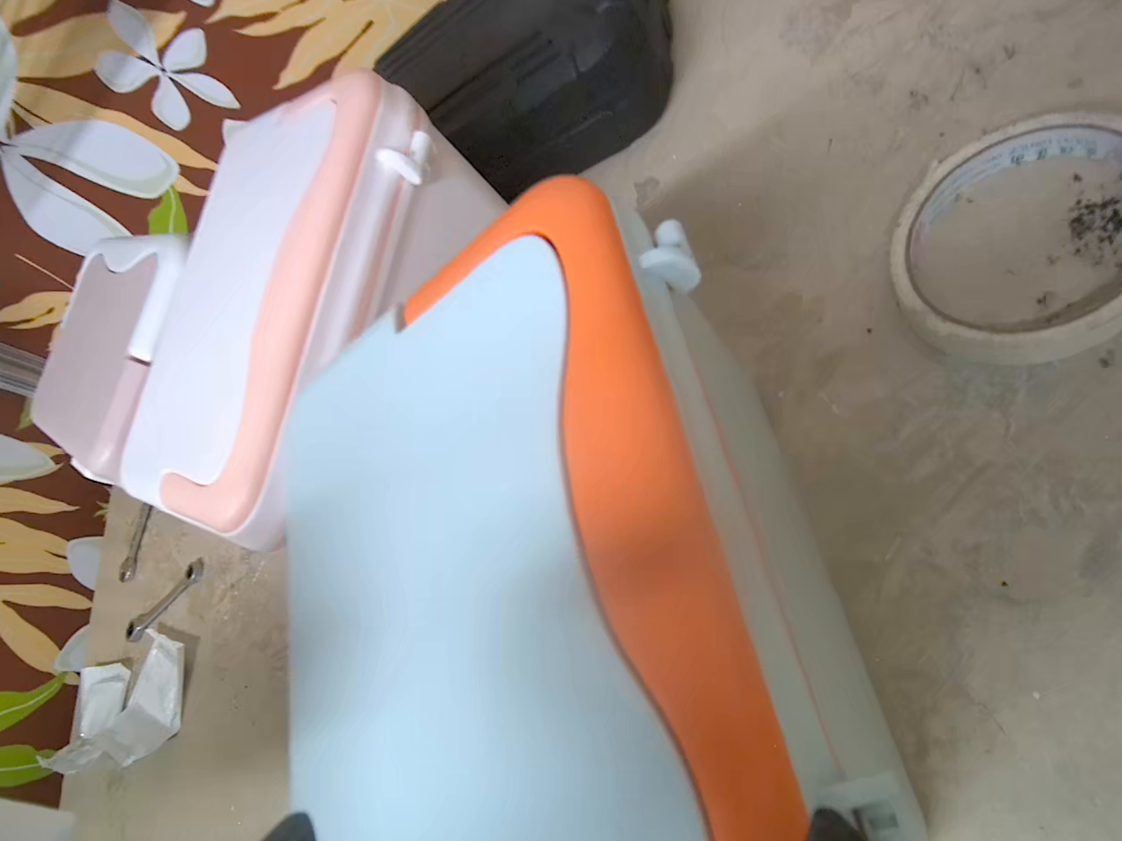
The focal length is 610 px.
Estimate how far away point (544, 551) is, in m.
0.15
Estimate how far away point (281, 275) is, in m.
0.27
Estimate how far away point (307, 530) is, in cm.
22.4
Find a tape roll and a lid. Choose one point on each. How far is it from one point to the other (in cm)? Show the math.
Tape roll: pixel (1069, 136), depth ≈ 23.3 cm
Lid: pixel (280, 200), depth ≈ 28.9 cm
Gap in the image plane ≈ 33.0 cm
Depth gap = 28.9 - 23.3 = 5.6 cm
Straight-line distance = sqrt(gap in the image plane^2 + depth gap^2) = sqrt(33.0^2 + 5.6^2) = 33.5 cm
